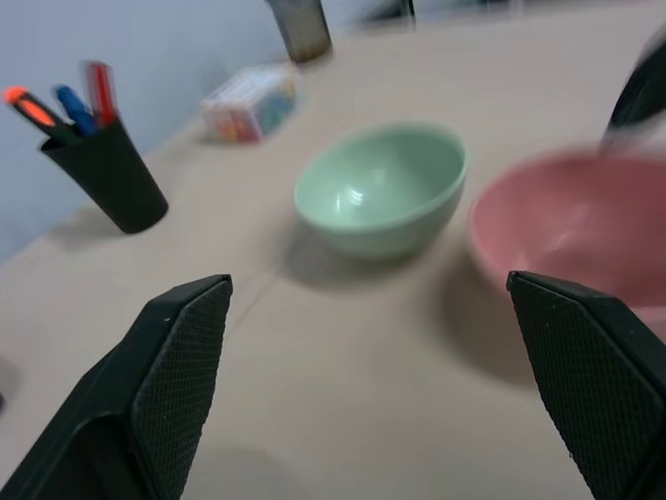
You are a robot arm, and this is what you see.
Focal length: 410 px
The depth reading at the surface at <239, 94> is 22.1 inches.
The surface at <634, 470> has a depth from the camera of 2.4 inches.
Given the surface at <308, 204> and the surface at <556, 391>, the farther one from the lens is the surface at <308, 204>.
